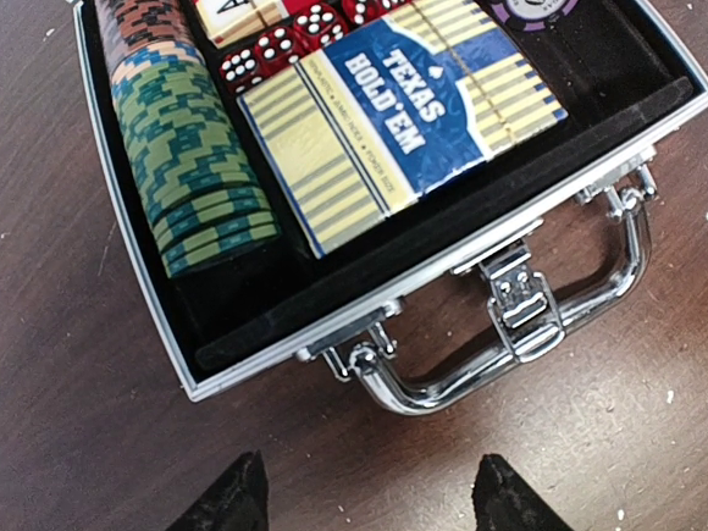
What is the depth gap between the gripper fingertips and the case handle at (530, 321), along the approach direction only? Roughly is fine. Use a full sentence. Depth-wise, along the approach, the case handle lies in front of the fingers by 4 centimeters.
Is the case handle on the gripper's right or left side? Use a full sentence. From the hand's current position, the case handle is to the right.
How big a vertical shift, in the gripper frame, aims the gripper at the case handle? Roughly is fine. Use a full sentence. Relative to where the jaws point in the wrist view, the case handle is 2 centimeters up.
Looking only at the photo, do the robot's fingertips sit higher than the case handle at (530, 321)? No.
